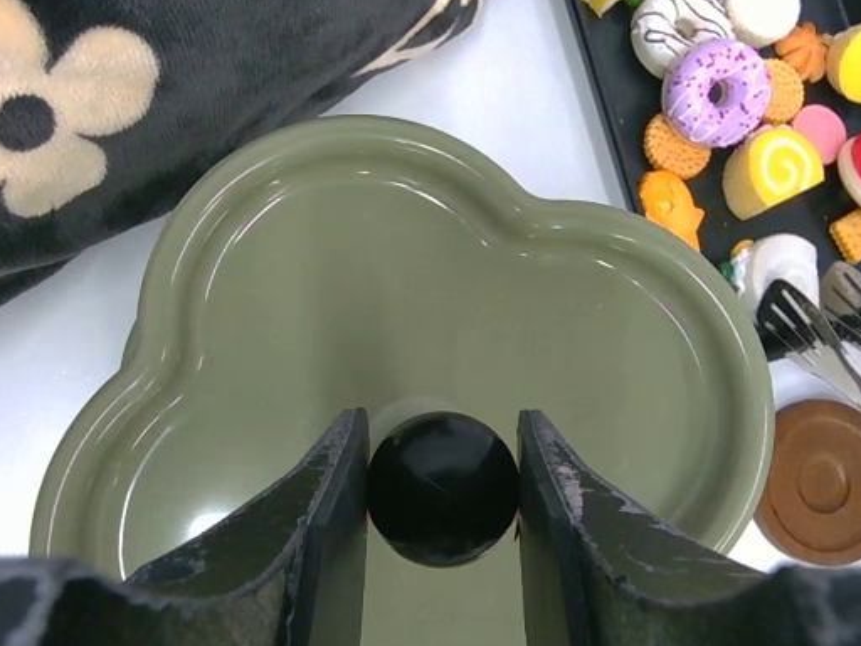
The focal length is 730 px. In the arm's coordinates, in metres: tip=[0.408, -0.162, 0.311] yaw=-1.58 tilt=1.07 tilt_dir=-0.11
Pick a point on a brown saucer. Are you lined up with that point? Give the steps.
Brown saucer: pixel (828, 507)
Spot straight below the gripper: (446, 422)
Offset right in the picture ≈ 0.310 m
Offset up in the picture ≈ -0.040 m
Picture right, in the arm's axes = (cos(yaw), sin(yaw)) = (cos(-1.58), sin(-1.58)) = (-0.009, -1.000)
Picture up, in the arm's axes = (-sin(yaw), cos(yaw)) = (1.000, -0.009)
Move = offset right · picture right + offset up · picture up = 0.310 · (-0.009, -1.000) + (-0.040) · (1.000, -0.009) = (-0.043, -0.310) m
Goal = tip + move = (0.408, -0.162) + (-0.043, -0.310) = (0.365, -0.472) m
Distance to move = √((-0.043)² + (-0.310)²) = 0.313 m
Lined up (within 0.02 m)? 0.313 ≥ 0.02, so no
